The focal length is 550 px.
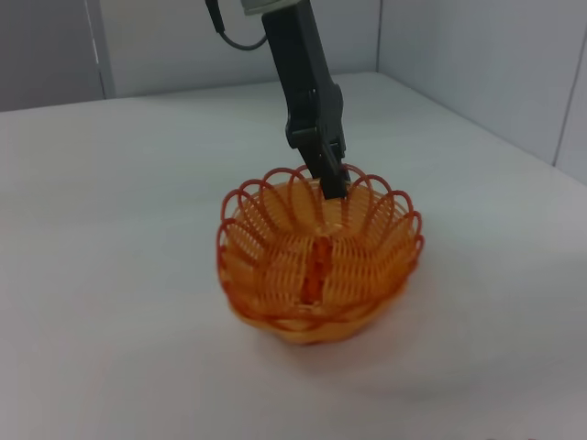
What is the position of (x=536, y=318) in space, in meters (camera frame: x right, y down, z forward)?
(0.140, 0.058, 0.333)

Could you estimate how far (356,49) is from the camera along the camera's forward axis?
0.817m

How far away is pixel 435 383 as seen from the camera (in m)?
0.290

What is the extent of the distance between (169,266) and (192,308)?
0.170 ft

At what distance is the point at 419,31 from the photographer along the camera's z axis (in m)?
0.726

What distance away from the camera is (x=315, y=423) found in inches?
10.60

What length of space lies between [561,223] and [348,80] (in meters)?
0.431

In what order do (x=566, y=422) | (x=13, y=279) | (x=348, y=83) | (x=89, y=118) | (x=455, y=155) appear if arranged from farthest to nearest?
(x=348, y=83) → (x=89, y=118) → (x=455, y=155) → (x=13, y=279) → (x=566, y=422)

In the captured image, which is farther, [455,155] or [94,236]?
[455,155]

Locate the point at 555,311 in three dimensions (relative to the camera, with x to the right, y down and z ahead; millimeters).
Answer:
(155, 55, 339)

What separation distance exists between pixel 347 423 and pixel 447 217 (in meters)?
0.218

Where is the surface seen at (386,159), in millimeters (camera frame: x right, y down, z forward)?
(84, -59, 540)

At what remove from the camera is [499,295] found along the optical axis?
35.2 cm

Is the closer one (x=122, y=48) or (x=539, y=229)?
(x=539, y=229)

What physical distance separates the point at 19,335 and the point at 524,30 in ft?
1.675

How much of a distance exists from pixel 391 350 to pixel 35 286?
0.234 m

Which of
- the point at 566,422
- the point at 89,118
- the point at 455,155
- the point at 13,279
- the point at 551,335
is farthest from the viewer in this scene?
the point at 89,118

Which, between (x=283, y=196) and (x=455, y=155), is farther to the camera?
(x=455, y=155)

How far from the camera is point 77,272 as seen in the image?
380 mm

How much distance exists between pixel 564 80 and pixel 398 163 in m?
0.166

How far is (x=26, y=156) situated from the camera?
0.558 m

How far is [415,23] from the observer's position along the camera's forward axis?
28.72 inches

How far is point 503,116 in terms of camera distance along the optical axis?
1.976 ft
